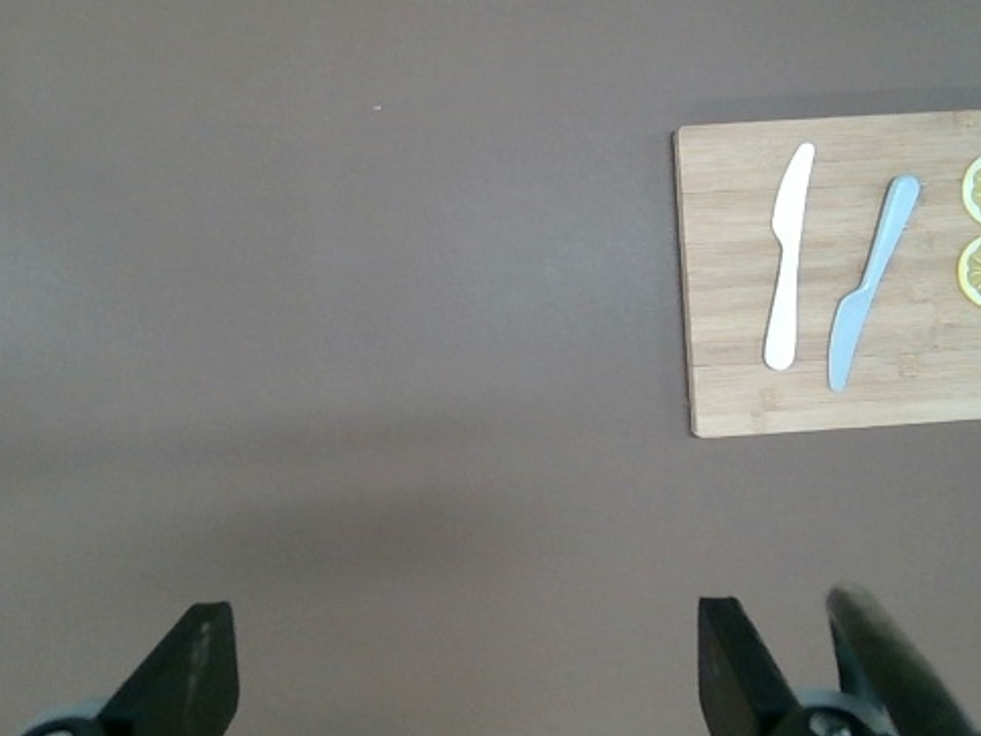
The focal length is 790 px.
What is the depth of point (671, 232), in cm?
60.7
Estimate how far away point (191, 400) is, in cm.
60.1
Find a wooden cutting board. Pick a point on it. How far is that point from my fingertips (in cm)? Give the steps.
Where the fingertips would meet: pixel (466, 611), depth ≈ 16.4 cm
Wooden cutting board: pixel (939, 357), depth ≈ 59.9 cm
Forward = object depth - fingertip depth = 59.9 - 16.4 = 43.5 cm
Right of the fingertips ≈ 33.5 cm
Down from the fingertips ≈ -3.5 cm
Straight-line distance = √(forward² + right² + down²) = √(43.5² + 33.5² + (-3.5)²) = 55.0 cm
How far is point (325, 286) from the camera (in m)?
0.603
